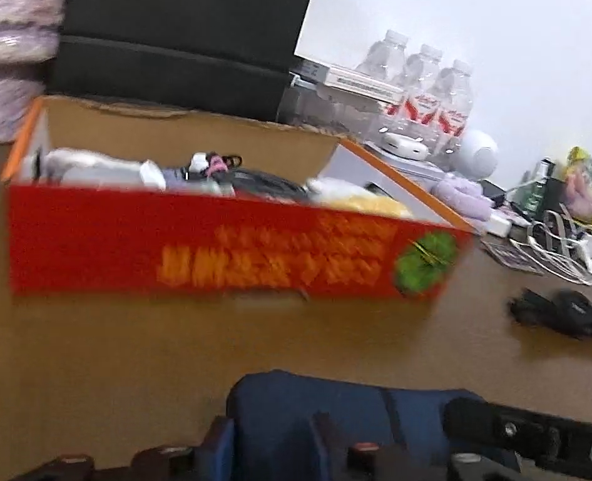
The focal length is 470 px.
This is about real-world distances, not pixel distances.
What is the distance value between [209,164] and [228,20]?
17.5cm

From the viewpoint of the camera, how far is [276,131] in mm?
466

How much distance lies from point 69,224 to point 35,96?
32.9 cm

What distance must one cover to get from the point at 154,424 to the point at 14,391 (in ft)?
0.220

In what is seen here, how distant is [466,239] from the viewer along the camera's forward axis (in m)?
0.351

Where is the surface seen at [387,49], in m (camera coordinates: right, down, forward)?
(0.132, -0.279, 0.623)

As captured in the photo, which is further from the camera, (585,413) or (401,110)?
(401,110)

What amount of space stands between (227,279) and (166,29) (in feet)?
1.033

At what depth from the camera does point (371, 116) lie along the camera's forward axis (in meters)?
0.542

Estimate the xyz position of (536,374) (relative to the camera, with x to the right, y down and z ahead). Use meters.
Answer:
(0.194, 0.100, 0.324)

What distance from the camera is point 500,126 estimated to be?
0.743m

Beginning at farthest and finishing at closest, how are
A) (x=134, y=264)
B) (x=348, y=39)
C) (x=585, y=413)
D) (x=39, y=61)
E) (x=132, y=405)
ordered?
1. (x=348, y=39)
2. (x=39, y=61)
3. (x=585, y=413)
4. (x=134, y=264)
5. (x=132, y=405)

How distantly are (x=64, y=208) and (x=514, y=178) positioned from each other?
0.800 m

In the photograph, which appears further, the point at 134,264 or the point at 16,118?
the point at 16,118

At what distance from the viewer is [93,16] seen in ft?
1.365

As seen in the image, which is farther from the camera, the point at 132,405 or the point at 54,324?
the point at 54,324

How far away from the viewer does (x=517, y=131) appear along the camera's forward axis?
2.481 ft

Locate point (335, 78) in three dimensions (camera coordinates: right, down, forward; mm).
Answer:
(42, -172, 468)

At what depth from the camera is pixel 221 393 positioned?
213mm

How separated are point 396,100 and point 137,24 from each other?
0.294 meters

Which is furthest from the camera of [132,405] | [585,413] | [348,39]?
[348,39]

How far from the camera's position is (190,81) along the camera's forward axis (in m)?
0.479

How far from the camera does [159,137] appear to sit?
0.426 m
